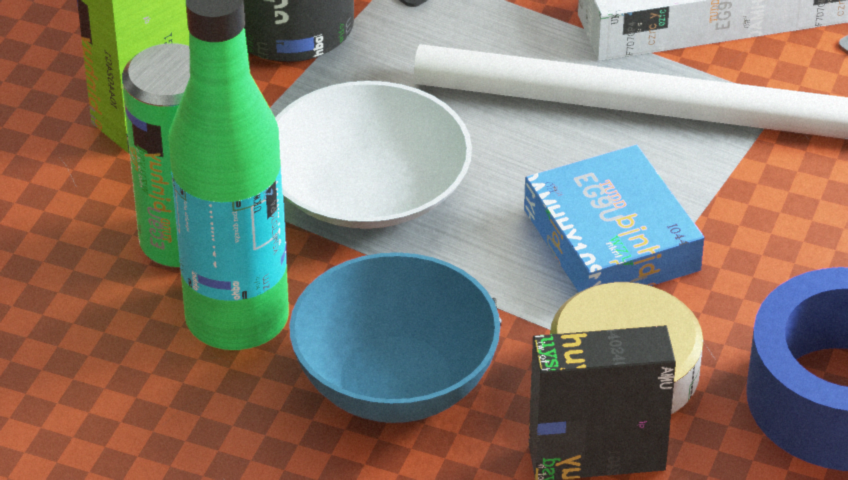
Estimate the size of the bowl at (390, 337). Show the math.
Actual span ≈ 11.4 cm
Edges: (290, 337), (498, 337)
Span in pixels = 498 - 290 = 208 px
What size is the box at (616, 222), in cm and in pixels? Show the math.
Actual span ≈ 8.2 cm
Edges: (546, 243), (680, 204)
Span in pixels = sqrt((680 - 546)^2 + (243 - 204)^2) = 140 px
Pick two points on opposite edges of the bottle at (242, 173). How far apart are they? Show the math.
Actual span ≈ 6.0 cm
Edges: (172, 177), (281, 171)
Span in pixels = sqrt((281 - 172)^2 + (177 - 171)^2) = 109 px
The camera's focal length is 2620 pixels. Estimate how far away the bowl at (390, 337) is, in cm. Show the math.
Depth = focal length * actual span / span in pixels = 2620 * 11.4 / 208 = 143.6 cm
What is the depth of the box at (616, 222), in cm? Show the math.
Depth = focal length * actual span / span in pixels = 2620 * 8.2 / 140 = 153.5 cm
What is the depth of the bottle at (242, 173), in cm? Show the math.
Depth = focal length * actual span / span in pixels = 2620 * 6.0 / 109 = 144.2 cm
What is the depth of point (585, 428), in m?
1.40
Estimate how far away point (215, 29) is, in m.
1.35
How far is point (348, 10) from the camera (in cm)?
167.4
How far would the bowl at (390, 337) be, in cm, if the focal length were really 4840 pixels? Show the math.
Depth = focal length * actual span / span in pixels = 4840 * 11.4 / 208 = 265.3 cm
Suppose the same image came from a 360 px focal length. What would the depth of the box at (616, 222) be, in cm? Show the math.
Depth = focal length * actual span / span in pixels = 360 * 8.2 / 140 = 21.1 cm
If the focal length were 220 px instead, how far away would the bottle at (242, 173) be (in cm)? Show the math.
Depth = focal length * actual span / span in pixels = 220 * 6.0 / 109 = 12.1 cm
